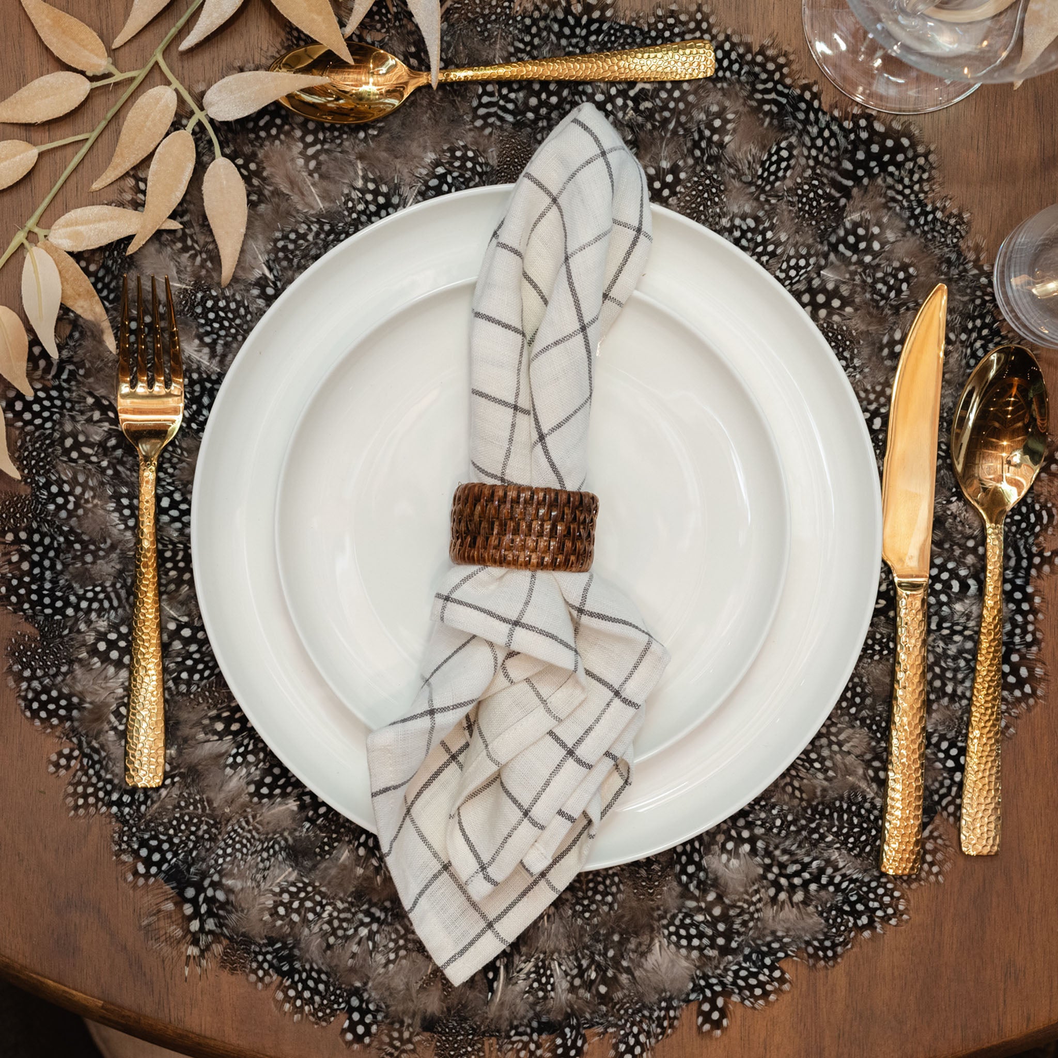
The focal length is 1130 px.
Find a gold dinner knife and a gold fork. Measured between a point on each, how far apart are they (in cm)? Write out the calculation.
Gold dinner knife: pixel (911, 575), depth ~ 45.9 cm
Gold fork: pixel (147, 436), depth ~ 45.0 cm
Difference across the image ~ 31.2 cm
Depth difference = 45.9 - 45.0 = 0.9 cm
Total distance = sqrt(difference across the image**2 + depth difference**2) = sqrt(31.2**2 + 0.9**2) = 31.2 cm
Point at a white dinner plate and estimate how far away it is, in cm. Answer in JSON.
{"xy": [726, 330], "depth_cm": 45.6}
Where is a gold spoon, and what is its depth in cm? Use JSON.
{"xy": [994, 489], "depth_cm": 46.5}
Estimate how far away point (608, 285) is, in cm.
44.5
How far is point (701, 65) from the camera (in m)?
0.46
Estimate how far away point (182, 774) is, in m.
0.46
